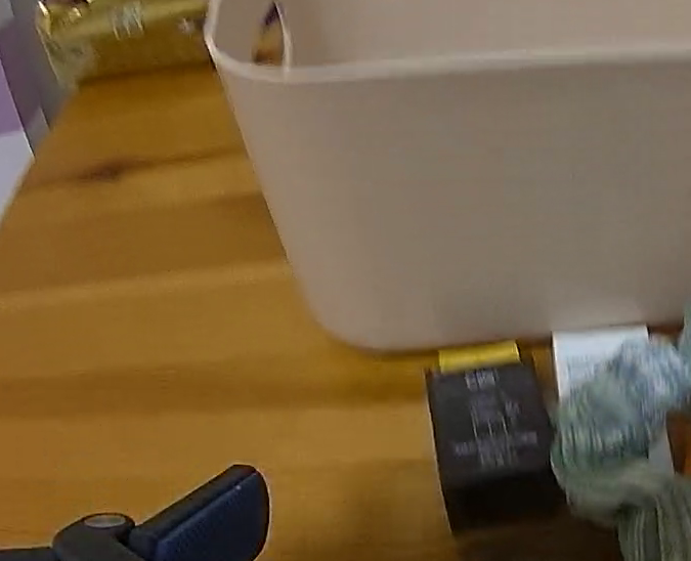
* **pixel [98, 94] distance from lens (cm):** 44.8
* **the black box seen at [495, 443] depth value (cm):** 19.3
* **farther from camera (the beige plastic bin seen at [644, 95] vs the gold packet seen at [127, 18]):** gold packet
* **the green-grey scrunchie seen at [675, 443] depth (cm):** 17.9
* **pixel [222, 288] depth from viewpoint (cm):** 30.2
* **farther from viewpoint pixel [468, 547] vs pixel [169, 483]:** pixel [169, 483]
